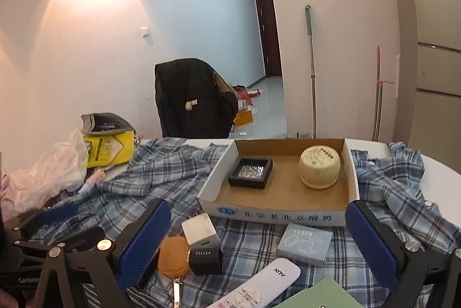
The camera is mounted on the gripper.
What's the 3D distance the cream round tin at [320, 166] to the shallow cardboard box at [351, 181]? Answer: 6cm
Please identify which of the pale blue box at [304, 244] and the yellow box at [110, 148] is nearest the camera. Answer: It's the pale blue box.
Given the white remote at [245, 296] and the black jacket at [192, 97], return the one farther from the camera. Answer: My answer is the black jacket.
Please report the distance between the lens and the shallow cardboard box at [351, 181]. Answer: It's 31cm away.
